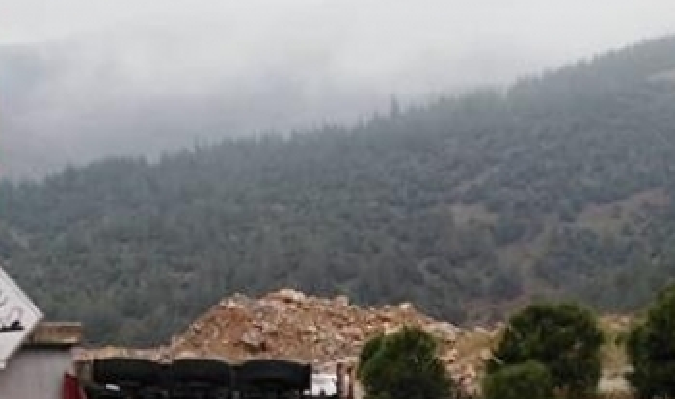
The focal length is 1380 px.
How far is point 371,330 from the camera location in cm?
4083

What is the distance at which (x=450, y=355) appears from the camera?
122 feet

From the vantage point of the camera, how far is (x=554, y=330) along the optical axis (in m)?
24.5

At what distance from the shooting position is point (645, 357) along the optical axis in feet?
73.7

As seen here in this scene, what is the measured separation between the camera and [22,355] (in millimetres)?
5665

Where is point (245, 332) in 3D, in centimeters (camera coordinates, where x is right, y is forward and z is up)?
(-259, 3879, -376)

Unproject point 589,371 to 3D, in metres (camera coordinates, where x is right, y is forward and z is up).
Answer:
(4.37, 24.15, -2.99)

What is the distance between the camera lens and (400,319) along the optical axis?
144 feet

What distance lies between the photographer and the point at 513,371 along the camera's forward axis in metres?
23.3

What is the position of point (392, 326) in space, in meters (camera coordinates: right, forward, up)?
(1.65, 41.71, -3.85)

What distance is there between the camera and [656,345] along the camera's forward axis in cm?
2231

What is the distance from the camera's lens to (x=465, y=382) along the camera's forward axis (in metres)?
32.5
